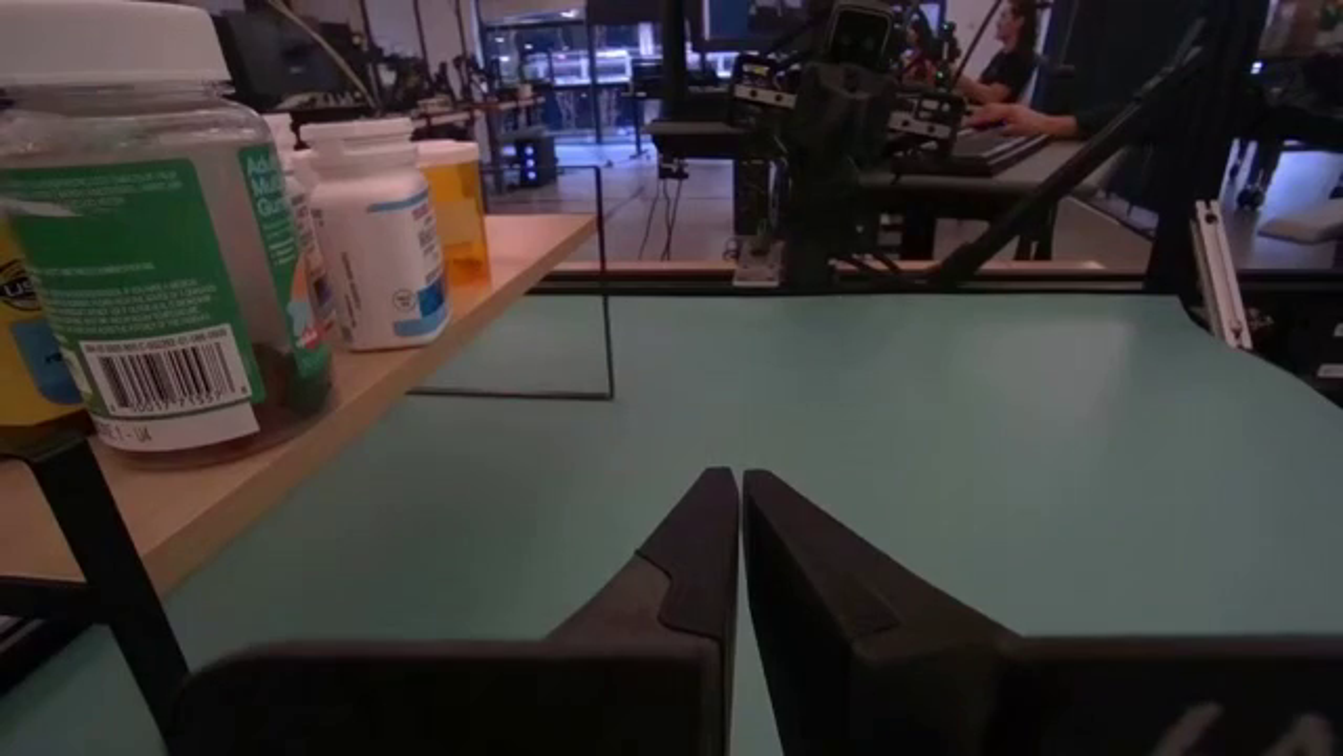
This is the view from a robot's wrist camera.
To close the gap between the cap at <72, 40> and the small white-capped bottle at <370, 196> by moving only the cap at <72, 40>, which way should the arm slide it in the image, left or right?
Right
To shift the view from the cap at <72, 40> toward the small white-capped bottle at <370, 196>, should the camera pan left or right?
Right
